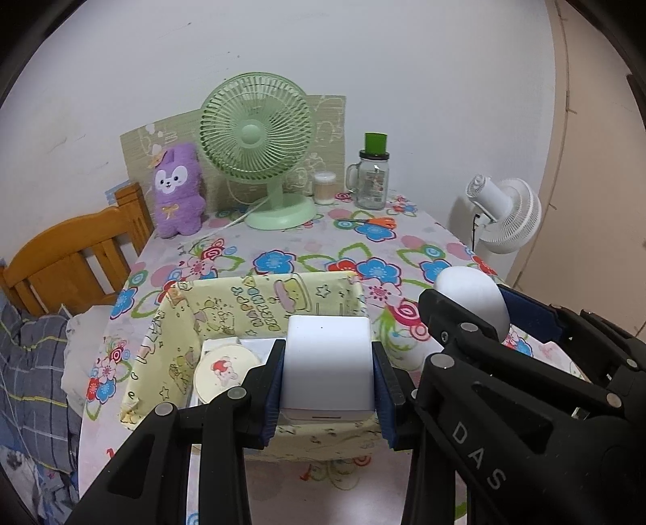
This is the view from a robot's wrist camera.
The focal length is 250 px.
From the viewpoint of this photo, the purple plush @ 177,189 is 0.455 metres away.
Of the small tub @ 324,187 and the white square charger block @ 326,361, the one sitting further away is the small tub.
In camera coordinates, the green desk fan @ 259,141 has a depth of 0.351 metres.
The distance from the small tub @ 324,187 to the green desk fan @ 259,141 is 0.256 metres.
